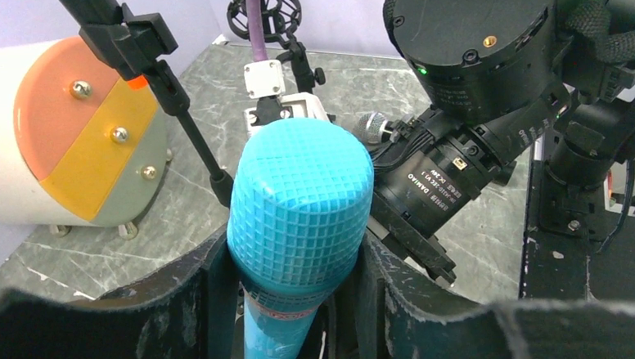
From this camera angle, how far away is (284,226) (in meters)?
0.09

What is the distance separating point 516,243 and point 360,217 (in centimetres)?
41.7

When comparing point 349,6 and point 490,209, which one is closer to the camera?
point 490,209

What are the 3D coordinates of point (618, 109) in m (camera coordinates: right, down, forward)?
(0.296, -0.069, 0.348)

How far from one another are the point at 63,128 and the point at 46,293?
25.7 centimetres

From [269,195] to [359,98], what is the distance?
59.1 centimetres

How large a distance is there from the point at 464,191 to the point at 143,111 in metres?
0.49

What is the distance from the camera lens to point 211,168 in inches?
14.06

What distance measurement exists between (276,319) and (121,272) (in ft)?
1.53

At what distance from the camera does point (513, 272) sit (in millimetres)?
410

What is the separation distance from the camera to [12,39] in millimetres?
500

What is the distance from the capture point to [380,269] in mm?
92

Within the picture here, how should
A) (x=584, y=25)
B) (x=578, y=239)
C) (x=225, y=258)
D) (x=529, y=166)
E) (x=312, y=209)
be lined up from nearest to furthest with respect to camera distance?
1. (x=312, y=209)
2. (x=225, y=258)
3. (x=584, y=25)
4. (x=578, y=239)
5. (x=529, y=166)

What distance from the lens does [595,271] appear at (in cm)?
39.3

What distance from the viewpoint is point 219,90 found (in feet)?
2.40

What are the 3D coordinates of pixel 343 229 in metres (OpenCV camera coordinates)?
(0.007, 0.013, 0.090)

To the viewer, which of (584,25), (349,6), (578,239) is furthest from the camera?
(349,6)

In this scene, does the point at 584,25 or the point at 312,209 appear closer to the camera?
the point at 312,209

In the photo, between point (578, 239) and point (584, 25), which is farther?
point (578, 239)

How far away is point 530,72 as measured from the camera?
0.14 m

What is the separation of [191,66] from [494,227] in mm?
704

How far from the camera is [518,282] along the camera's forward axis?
0.40 meters

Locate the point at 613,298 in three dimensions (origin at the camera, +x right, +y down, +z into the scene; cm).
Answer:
(31.6, 12.7, 37.3)
